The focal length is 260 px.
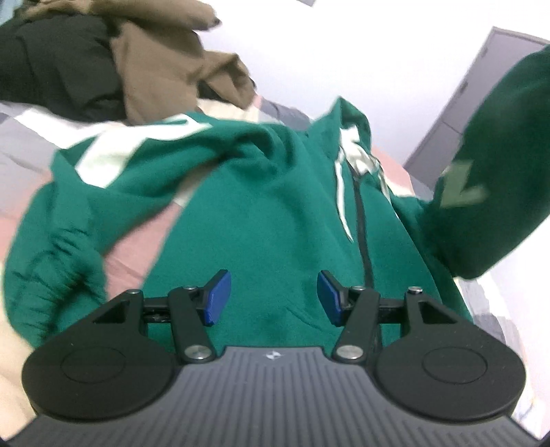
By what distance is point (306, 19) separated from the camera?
1.281 metres

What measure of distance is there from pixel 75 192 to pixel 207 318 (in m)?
0.157

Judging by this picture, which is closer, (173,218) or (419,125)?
(173,218)

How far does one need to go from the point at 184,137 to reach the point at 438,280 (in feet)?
1.437

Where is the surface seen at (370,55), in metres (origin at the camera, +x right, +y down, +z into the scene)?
(0.629, -1.125, 1.427)

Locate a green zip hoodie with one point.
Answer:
(268, 213)

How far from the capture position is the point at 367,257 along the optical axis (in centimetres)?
35.0

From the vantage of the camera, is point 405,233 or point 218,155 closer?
point 218,155

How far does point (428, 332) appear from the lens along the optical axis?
6.4cm

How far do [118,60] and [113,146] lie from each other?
22.7cm

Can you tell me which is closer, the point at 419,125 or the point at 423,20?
the point at 423,20

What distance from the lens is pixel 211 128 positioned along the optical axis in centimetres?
31.0

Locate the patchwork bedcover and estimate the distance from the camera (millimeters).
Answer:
(138, 254), 217 millimeters

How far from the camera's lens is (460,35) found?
1233mm

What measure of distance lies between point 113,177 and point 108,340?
25.4 centimetres

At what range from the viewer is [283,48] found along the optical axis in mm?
1406

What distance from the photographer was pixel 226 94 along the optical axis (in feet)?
1.931

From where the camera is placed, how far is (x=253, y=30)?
1.315m

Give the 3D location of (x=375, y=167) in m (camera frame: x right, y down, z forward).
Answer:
(0.217, -0.116, 0.545)
